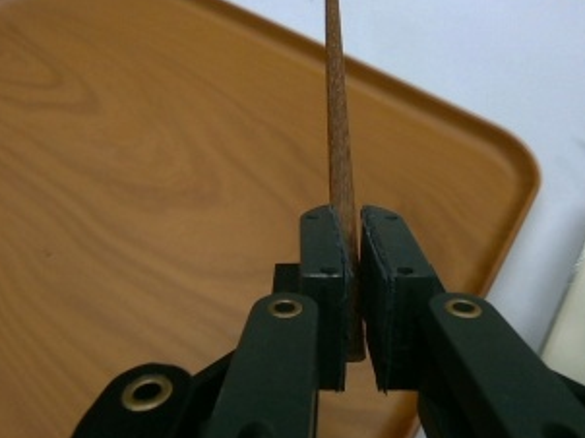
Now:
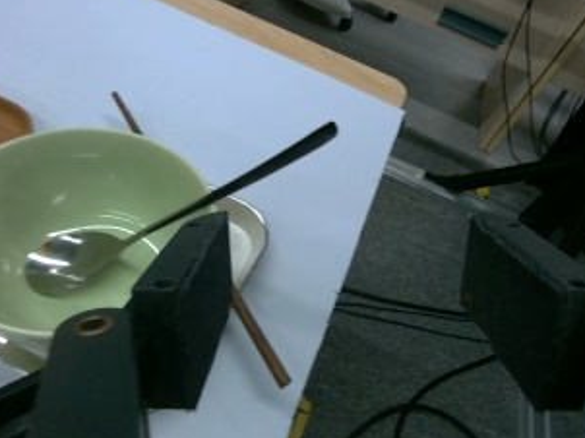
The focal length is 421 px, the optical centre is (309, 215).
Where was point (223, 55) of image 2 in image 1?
out of view
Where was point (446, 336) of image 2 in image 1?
out of view
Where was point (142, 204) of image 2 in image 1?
out of view
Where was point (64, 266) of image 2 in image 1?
out of view
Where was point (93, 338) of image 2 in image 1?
on the gripper
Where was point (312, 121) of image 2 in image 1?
out of view
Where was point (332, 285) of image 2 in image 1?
out of view
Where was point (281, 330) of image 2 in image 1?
out of view
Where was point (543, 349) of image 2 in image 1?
on the gripper
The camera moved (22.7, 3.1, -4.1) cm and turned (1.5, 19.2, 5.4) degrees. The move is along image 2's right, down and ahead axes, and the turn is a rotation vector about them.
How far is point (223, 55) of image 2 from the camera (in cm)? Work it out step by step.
In image 1: out of view, so can't triangulate
Depth ~ 42.6 cm
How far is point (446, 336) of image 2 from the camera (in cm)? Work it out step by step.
In image 1: out of view, so can't triangulate
Depth ~ 103.5 cm
